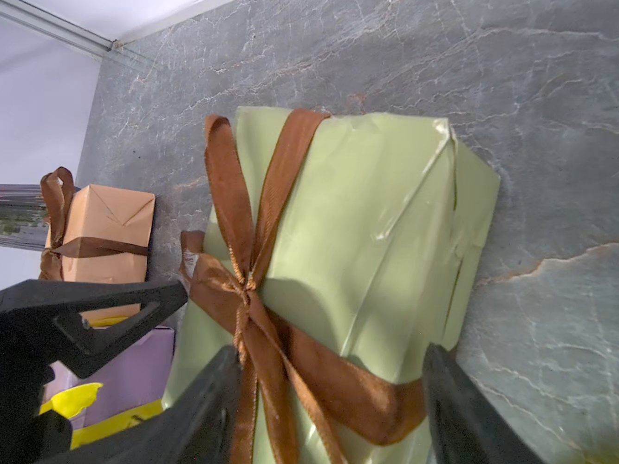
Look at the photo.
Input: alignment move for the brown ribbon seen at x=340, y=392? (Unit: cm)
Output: Right 0.3 centimetres and down 1.6 centimetres
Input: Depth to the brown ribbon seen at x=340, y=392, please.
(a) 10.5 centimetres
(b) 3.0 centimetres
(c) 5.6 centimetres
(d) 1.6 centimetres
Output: a
